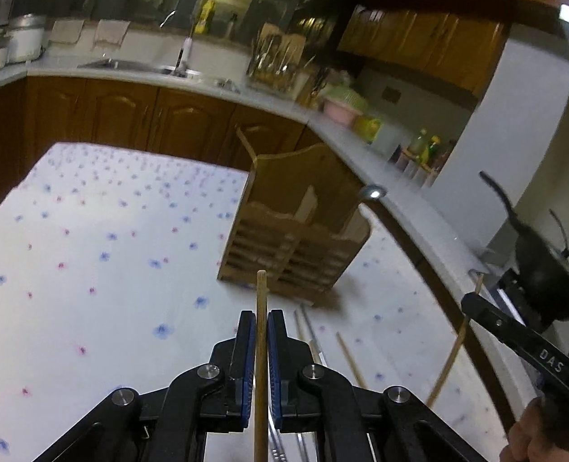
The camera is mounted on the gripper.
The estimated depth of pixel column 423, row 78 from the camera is 1077 mm.
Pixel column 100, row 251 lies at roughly 284 mm from the camera.
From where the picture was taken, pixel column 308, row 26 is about 1555 mm away.
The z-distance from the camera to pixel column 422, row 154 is 1174 mm.
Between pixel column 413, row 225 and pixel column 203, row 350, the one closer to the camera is pixel column 203, row 350.
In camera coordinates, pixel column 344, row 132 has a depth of 1380 mm.
